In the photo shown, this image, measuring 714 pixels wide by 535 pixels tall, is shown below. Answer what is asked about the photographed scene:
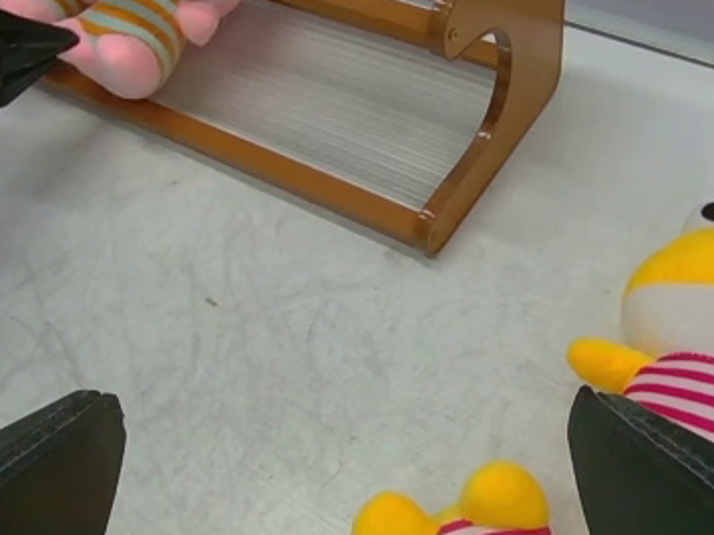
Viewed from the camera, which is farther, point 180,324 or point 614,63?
point 614,63

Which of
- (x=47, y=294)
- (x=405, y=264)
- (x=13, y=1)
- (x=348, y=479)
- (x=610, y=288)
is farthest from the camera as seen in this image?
(x=13, y=1)

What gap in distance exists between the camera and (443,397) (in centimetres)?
47.7

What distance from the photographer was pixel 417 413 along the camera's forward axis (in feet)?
1.555

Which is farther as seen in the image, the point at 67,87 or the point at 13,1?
the point at 67,87

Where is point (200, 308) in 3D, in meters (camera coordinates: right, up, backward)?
(-0.108, -0.029, -0.546)

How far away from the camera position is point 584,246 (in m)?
0.521

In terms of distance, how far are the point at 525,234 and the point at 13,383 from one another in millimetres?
364

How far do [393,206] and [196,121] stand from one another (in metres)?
0.188

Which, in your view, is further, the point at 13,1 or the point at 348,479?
the point at 13,1

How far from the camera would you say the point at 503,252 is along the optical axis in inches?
20.82

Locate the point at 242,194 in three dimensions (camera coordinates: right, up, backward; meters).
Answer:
(-0.087, 0.055, -0.600)

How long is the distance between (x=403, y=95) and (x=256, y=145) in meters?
0.123

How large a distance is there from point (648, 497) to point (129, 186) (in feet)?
1.862

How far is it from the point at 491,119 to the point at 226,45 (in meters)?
0.282

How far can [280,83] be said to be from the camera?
0.658 meters

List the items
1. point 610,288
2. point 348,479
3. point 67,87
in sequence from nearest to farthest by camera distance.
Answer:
point 348,479 < point 610,288 < point 67,87

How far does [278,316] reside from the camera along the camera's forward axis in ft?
1.742

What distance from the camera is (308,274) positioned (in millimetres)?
547

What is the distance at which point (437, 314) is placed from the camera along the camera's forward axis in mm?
511

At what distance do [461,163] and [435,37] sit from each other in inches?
4.59

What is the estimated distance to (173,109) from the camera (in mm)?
662

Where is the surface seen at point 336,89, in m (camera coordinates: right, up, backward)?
(-0.016, 0.143, -0.642)
